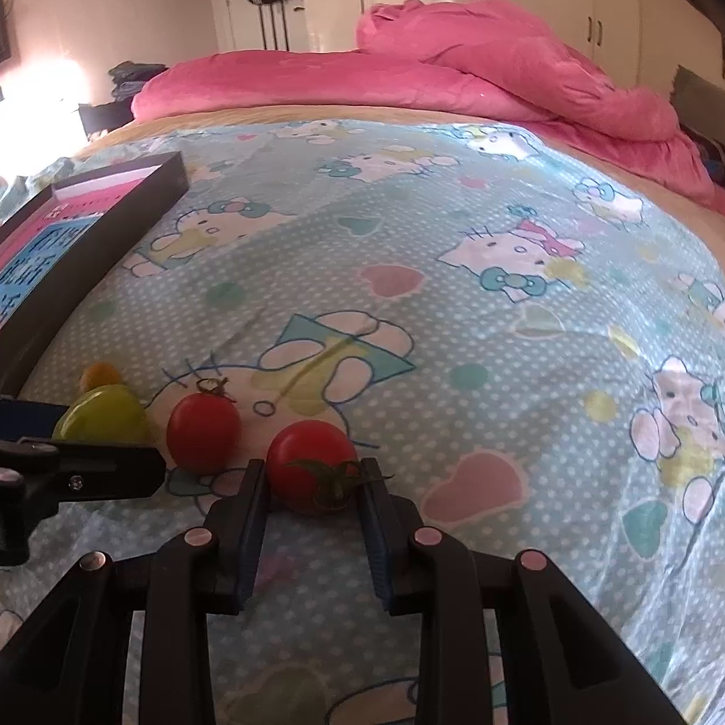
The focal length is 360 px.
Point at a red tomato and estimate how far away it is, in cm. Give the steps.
Pixel: (310, 439)
Edge pixels: (284, 503), (330, 424)
Apparent size = sqrt((330 - 284)^2 + (503 - 424)^2) = 91 px
Real size ≈ 2.9 cm
Distance = focal length * real size / apparent size = 360 * 2.9 / 91 = 11.5 cm
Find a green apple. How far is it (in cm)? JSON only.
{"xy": [108, 413], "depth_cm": 11.8}
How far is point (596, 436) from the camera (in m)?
0.11
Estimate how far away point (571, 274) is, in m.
0.18
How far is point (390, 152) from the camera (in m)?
0.31
